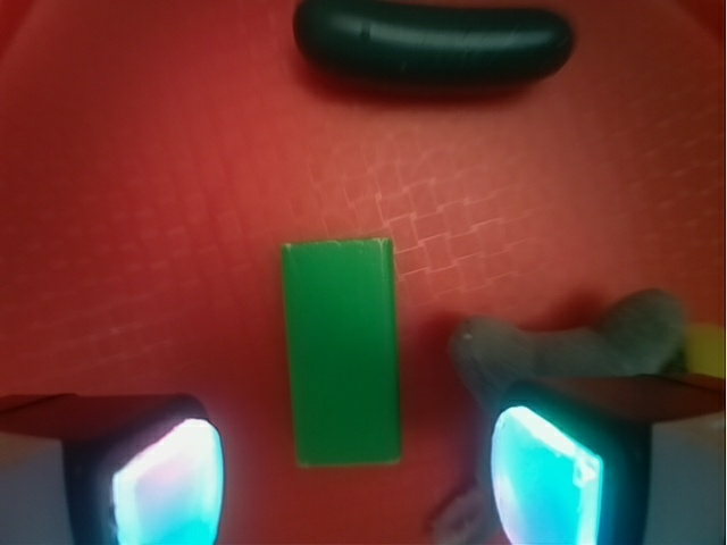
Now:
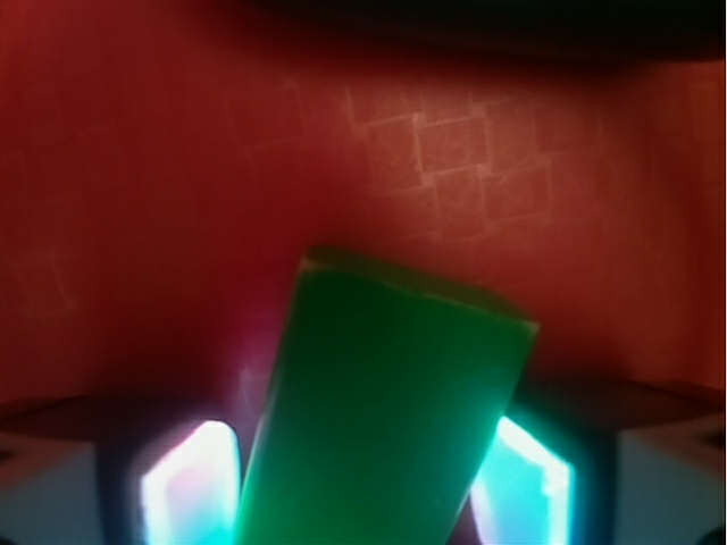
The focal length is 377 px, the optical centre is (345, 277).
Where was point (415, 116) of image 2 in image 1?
[396, 159]
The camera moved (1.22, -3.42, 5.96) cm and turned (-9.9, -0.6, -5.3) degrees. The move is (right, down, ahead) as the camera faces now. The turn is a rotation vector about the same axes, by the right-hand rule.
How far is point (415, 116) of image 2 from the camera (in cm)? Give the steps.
Match in image 1: (396, 159)
Lens distortion: small
Corrected for the turn = (396, 159) rotated by (9.9, 0.6, 5.3) degrees = (419, 88)
Shift in y = 88 - 116 = -28 px
Pixels from centre = 88 - 277 = -189 px
Depth = (focal length * move down - pixels from centre * move ahead) / shift = (377 * (-3.42) - (-189) * 5.96) / (-28) = (-1289.34 - (-1126.44)) / (-28) = -162.9 / (-28) = 5.8 cm
